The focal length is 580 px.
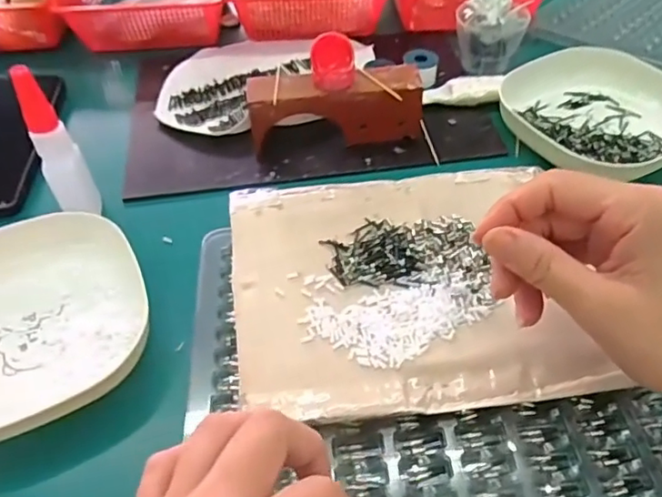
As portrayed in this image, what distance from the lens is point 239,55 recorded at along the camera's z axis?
21.83 inches

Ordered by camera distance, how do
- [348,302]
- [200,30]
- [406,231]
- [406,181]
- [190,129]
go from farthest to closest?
[200,30] > [190,129] > [406,181] > [406,231] > [348,302]

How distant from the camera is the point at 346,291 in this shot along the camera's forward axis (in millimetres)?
340

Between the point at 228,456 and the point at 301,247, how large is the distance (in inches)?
6.59

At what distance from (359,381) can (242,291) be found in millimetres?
92

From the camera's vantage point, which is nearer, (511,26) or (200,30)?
(511,26)

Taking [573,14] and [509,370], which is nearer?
[509,370]

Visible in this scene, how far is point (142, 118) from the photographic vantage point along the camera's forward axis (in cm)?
49.4

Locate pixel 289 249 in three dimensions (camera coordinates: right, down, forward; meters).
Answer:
(-0.026, 0.001, 0.363)

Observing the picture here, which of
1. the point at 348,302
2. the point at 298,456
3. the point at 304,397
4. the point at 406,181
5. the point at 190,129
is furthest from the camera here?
the point at 190,129

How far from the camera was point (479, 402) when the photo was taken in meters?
0.295

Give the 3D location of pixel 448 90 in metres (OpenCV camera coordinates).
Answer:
(0.101, -0.135, 0.491)

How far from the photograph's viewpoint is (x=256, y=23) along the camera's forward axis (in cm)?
55.2

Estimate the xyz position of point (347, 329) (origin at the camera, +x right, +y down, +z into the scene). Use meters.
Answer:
(0.009, 0.045, 0.321)

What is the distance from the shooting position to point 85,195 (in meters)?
0.400

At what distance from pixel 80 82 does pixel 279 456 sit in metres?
0.513

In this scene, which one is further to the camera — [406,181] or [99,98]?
[99,98]

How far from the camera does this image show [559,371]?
303 millimetres

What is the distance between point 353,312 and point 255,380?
0.217 ft

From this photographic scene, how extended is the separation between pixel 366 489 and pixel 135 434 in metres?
0.166

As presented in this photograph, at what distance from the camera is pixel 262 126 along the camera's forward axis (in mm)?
437

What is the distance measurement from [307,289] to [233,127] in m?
0.190

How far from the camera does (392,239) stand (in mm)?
362
